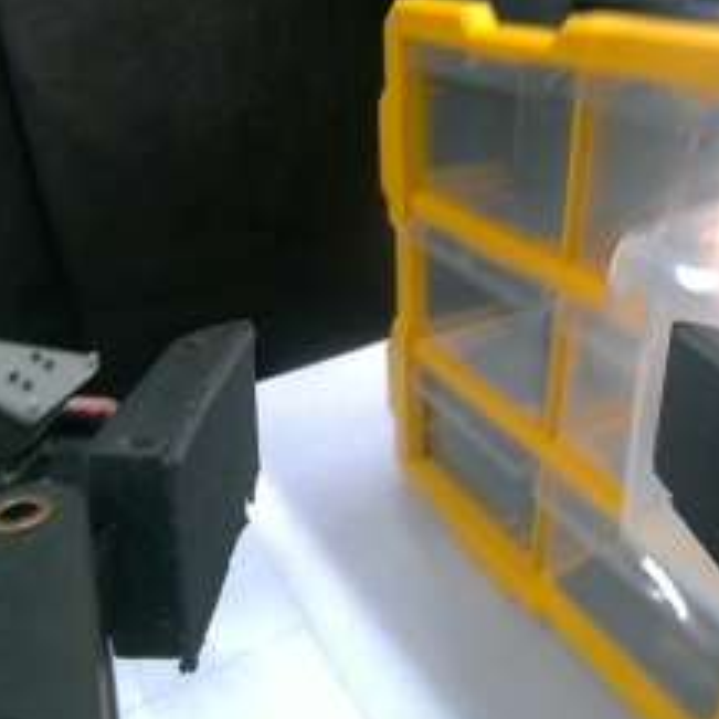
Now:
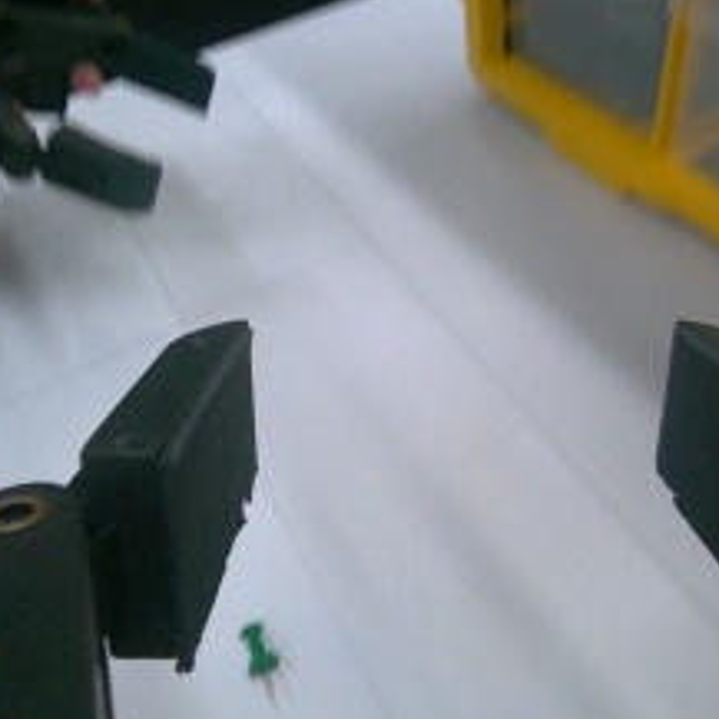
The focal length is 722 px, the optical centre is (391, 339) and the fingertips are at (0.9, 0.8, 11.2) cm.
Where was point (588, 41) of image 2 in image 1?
[483, 472]
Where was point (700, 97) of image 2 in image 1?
[560, 536]
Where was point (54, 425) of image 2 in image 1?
out of view
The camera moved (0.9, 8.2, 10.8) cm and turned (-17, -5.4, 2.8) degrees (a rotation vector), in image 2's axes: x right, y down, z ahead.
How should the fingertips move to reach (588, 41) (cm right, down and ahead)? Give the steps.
Same point in image 1: (483, 472)
Lens distortion: small
Without the rotation = (483, 472) rotated by (17, 5.4, -2.8) degrees = (554, 250)
Shift in y = 250 - 41 = 209 px
Pixels from centre = 250 - 339 = -89 px
Depth = (focal length × move down - pixels from centre × move ahead) / shift = (722 × 8.2 - (-89) × 10.8) / 209 = (5920.4 - (-961.2)) / 209 = 6881.6 / 209 = 32.9 cm
Right of the camera = (x - centre x) × depth / focal length = (588 - 391) × 32.9 / 722 = 9.0 cm
Down from the camera = (y - centre y) × depth / focal length = (41 - 339) × 32.9 / 722 = -13.6 cm
From the fingertips = (right, down, depth) - fingertips = (9.0, -13.6, 32.9) - (0.9, 0.8, 11.2) = (8.1, -14.4, 21.7) cm
Would closing now pinch that exact spot? no
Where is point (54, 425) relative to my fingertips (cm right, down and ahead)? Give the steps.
Same point in image 1: out of view, so can't triangulate
Depth by eye ≈ 28.1 cm
Right of the camera = (x - centre x) × depth / focal length = (54 - 391) × 28.1 / 722 = -13.1 cm
Down from the camera = (y - centre y) × depth / focal length = (425 - 339) × 28.1 / 722 = 3.3 cm
From the fingertips = (right, down, depth) - fingertips = (-13.1, 3.3, 28.1) - (0.9, 0.8, 11.2) = (-14.0, 2.5, 16.9) cm
Would closing now pinch that exact spot? no
